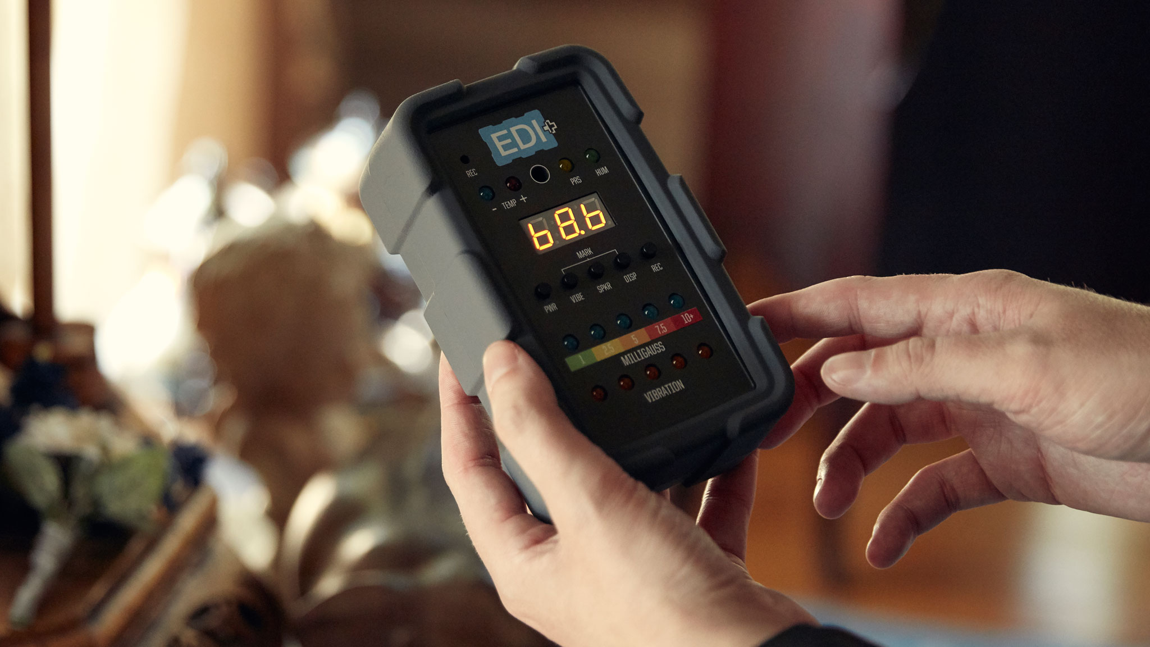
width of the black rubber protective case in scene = 9.7 centimetres
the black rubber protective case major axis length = 16.0 centimetres
